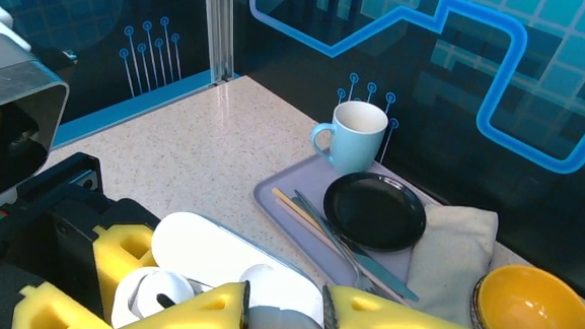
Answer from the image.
**Trimming one side off the image so that the cloth at (451, 255) stays in, which side goes, the left or right?
A. right
B. left**
B.

**To tow the yellow bowl at (528, 310) closer to the centre of the photo, which side of it should the rope be tied to, right or left?
A. left
B. right**
A.

